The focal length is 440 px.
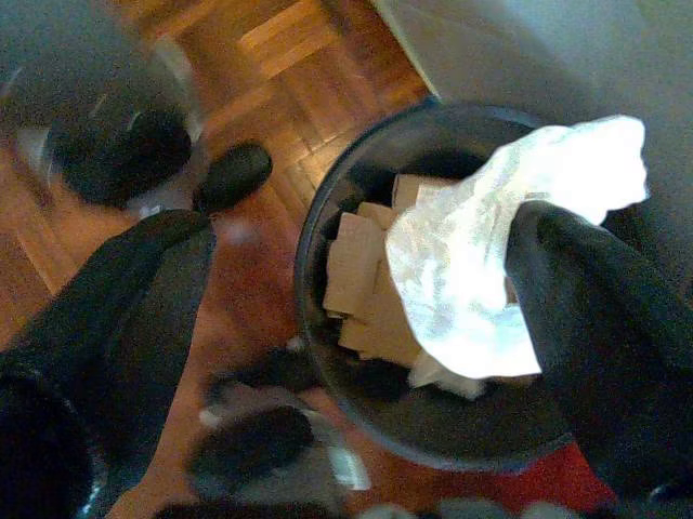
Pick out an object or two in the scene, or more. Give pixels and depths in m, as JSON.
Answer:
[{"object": "black bin", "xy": [326, 358], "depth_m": 0.359}]

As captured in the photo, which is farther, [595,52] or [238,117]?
[238,117]

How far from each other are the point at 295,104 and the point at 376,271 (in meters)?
0.335

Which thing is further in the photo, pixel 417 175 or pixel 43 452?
pixel 417 175

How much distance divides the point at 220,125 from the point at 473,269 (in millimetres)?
599

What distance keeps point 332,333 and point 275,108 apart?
0.377m

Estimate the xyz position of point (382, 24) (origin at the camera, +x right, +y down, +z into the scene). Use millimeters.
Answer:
(58, -322, 615)

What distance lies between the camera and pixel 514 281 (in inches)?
3.82

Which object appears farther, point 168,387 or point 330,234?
point 330,234

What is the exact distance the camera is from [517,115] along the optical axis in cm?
34.7

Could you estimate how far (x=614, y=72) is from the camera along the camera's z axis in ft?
1.125

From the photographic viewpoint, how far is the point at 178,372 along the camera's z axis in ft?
0.274

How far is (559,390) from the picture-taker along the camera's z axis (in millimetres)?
82

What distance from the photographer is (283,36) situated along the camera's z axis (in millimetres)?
630

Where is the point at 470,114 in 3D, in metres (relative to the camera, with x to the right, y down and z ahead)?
(0.102, -0.110, 0.346)

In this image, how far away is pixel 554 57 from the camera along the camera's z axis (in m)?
0.392

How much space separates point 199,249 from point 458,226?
0.197 feet

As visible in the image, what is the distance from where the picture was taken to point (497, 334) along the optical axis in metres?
0.114
